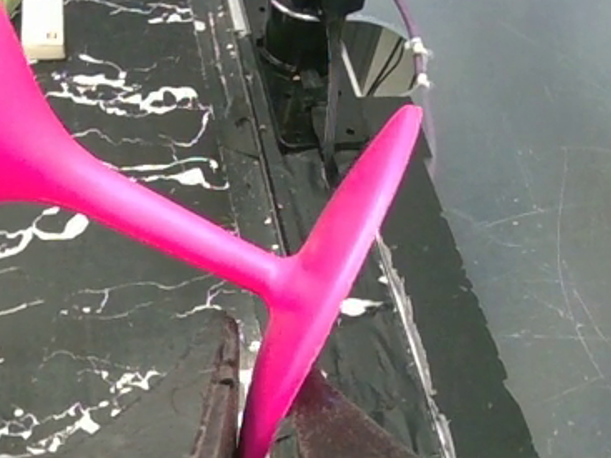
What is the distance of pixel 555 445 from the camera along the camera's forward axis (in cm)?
43.6

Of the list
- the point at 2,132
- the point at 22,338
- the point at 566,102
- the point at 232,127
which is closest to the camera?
the point at 2,132

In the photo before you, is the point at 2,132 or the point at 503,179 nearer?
the point at 2,132

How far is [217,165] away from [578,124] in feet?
0.994

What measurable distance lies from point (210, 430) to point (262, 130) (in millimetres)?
465

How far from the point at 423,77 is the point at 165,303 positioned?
294mm

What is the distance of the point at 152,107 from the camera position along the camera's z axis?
539 millimetres

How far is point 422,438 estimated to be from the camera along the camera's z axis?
0.426 meters

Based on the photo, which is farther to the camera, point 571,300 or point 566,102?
point 566,102

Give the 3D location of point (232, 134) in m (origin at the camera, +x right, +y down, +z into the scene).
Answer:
(-0.055, -0.070, 0.537)

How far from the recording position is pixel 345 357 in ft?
1.477

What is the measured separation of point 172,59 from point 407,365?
30.2cm

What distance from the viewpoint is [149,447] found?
0.263 feet

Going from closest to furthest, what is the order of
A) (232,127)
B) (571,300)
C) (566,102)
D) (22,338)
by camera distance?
1. (22,338)
2. (571,300)
3. (232,127)
4. (566,102)

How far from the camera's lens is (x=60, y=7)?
1.850 feet

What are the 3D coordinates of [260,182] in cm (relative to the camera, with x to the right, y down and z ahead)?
(-3.3, -3.3, 51.6)

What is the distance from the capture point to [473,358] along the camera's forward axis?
0.459 m

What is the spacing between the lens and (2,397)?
39.6cm

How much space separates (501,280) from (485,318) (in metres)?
0.036

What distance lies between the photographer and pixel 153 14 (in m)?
0.598

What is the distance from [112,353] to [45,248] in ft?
0.286

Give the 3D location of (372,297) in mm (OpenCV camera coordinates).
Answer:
(43, 45, 477)

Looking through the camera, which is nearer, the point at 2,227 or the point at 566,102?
the point at 2,227
